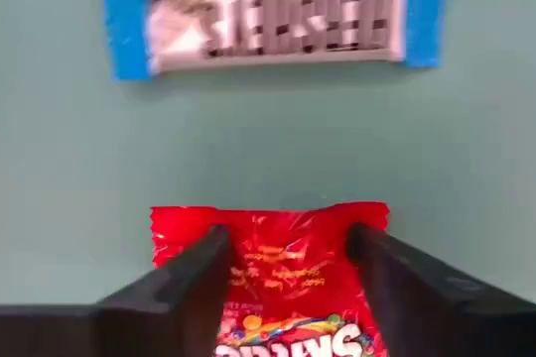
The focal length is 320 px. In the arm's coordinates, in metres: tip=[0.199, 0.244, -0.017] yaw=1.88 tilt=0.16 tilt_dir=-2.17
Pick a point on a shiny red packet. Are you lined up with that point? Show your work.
Shiny red packet: pixel (273, 268)
Going straight down, the gripper lands at: (295, 237)
Gap right in the picture: about -0.006 m
Gap up in the picture: about -0.001 m
Picture right, in the arm's axes = (cos(yaw), sin(yaw)) = (cos(1.88), sin(1.88)) = (-0.304, 0.953)
Picture up, in the arm's axes = (-sin(yaw), cos(yaw)) = (-0.953, -0.304)
Move = gap right * picture right + gap up * picture up = -0.006 * (-0.304, 0.953) + (-0.001) * (-0.953, -0.304) = (0.003, -0.005) m
New position = tip + move = (0.199, 0.244) + (0.003, -0.005) = (0.202, 0.239) m
Distance to move = sqrt(0.003^2 + (-0.005)^2) = 0.006 m
Lined up (within 0.02 m)? 0.006 < 0.02, so yes
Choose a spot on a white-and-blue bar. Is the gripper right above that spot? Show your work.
White-and-blue bar: pixel (263, 35)
Going straight down, the gripper lands at: (295, 237)
Gap right in the picture: about -0.009 m
Gap up in the picture: about 0.062 m
Picture right, in the arm's axes = (cos(yaw), sin(yaw)) = (cos(1.88), sin(1.88)) = (-0.304, 0.953)
Picture up, in the arm's axes = (-sin(yaw), cos(yaw)) = (-0.953, -0.304)
Move = gap right * picture right + gap up * picture up = -0.009 * (-0.304, 0.953) + 0.062 * (-0.953, -0.304) = (-0.056, -0.027) m
New position = tip + move = (0.199, 0.244) + (-0.056, -0.027) = (0.143, 0.217) m
Distance to move = sqrt((-0.056)^2 + (-0.027)^2) = 0.062 m
Lined up (within 0.02 m)? 0.062 >= 0.02, so no
